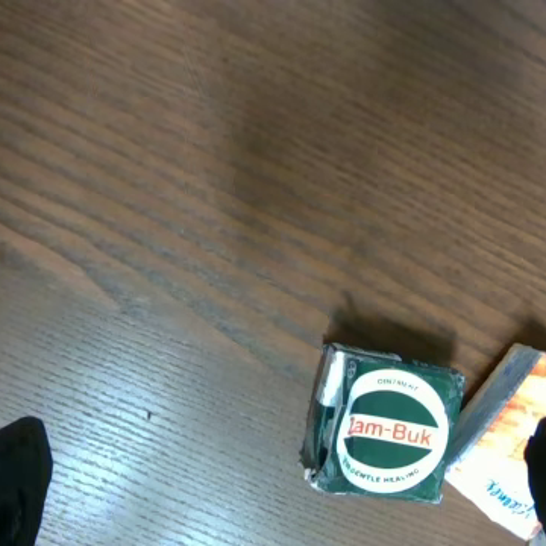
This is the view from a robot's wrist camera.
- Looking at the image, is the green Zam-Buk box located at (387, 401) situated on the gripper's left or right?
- right
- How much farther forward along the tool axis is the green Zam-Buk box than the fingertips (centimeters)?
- 9.8 centimeters
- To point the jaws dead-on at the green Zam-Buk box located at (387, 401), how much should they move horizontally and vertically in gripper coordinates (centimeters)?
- 4.6 centimeters to the right, 7.2 centimeters down
